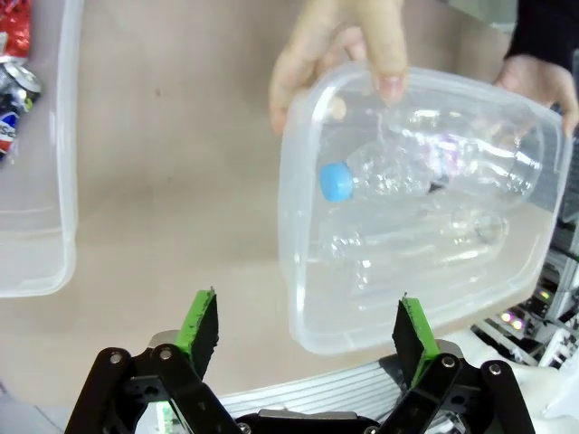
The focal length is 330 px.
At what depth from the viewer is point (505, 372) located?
3.34 inches

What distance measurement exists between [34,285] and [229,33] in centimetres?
30.9

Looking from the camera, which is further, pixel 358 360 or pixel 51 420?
pixel 51 420

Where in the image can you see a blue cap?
[336, 181]

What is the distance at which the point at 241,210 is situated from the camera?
14.61 inches

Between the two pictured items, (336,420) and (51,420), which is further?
(51,420)

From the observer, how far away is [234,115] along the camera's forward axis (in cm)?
33.3

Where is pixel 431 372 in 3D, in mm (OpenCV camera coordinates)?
(45, 47, 89)

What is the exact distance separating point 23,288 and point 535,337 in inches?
101.86

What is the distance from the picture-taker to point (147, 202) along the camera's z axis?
0.331 m

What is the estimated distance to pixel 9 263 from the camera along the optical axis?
29.0 centimetres

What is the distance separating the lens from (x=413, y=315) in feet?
0.397

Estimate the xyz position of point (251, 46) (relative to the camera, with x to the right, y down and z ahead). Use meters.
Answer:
(-0.041, -0.185, 0.312)

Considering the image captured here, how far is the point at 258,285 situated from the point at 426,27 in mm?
418

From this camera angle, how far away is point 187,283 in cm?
37.8

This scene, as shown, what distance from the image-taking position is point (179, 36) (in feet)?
0.932

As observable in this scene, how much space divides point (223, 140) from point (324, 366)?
0.389 metres

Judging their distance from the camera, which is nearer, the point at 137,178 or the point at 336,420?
the point at 336,420
